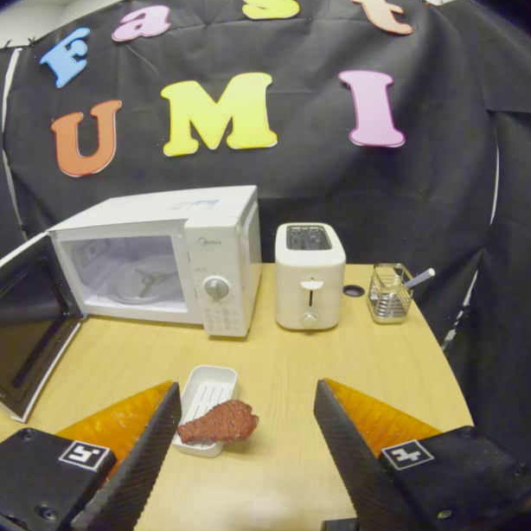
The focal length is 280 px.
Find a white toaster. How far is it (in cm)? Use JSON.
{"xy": [310, 258], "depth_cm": 46.1}
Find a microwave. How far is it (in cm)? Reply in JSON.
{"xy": [141, 258], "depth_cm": 72.9}
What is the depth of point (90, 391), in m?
0.40
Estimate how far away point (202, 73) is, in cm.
64.2
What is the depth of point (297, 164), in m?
0.75
